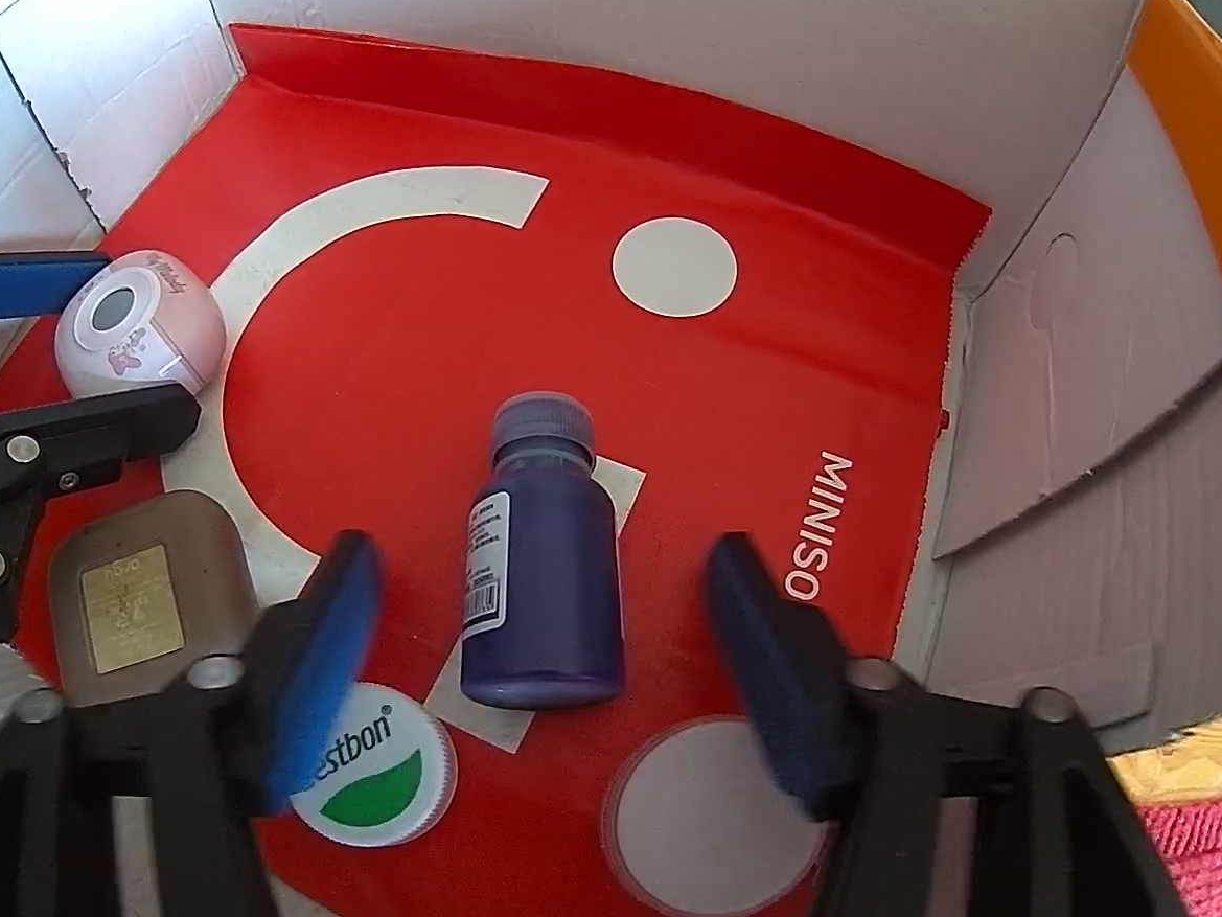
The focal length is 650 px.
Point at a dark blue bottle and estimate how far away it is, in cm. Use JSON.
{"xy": [543, 581], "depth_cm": 9.3}
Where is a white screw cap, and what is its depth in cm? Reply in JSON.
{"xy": [378, 780], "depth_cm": 8.6}
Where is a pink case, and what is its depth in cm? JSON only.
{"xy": [143, 336], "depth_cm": 12.2}
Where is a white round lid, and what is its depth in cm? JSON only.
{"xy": [713, 822], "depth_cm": 8.0}
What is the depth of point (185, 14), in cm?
16.5
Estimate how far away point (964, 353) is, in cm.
13.5
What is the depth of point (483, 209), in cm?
16.3
